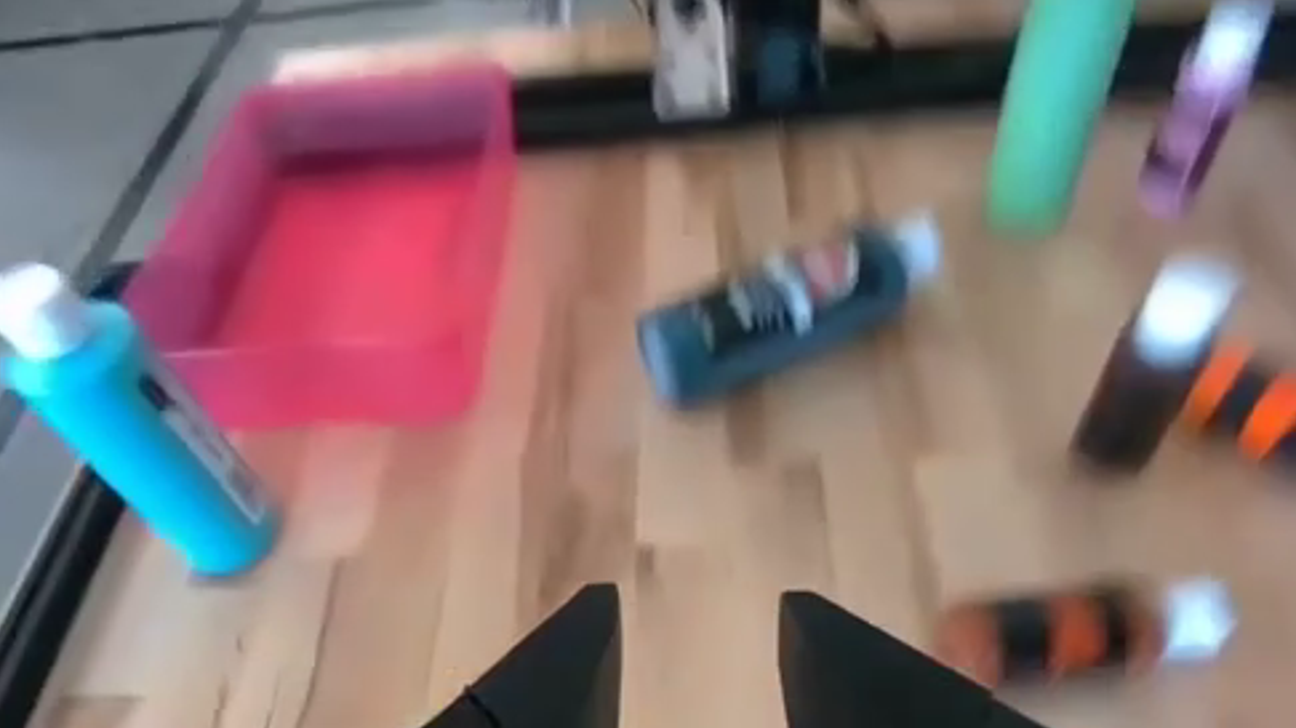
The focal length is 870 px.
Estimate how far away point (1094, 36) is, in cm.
40.9
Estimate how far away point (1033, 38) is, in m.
0.426
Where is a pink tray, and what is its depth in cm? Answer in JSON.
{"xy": [313, 289], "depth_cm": 54.1}
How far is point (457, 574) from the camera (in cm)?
40.5
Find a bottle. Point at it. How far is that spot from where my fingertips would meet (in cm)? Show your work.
Where the fingertips would meet: pixel (701, 623), depth ≈ 11.0 cm
Bottle: pixel (84, 369), depth ≈ 31.7 cm
Ahead = object depth - fingertip depth = 31.7 - 11.0 = 20.7 cm
Right of the fingertips ≈ -20.8 cm
Down from the fingertips ≈ -5.7 cm
Straight-line distance = sqrt(ahead^2 + right^2 + down^2) = sqrt(20.7^2 + (-20.8)^2 + (-5.7)^2) = 29.9 cm
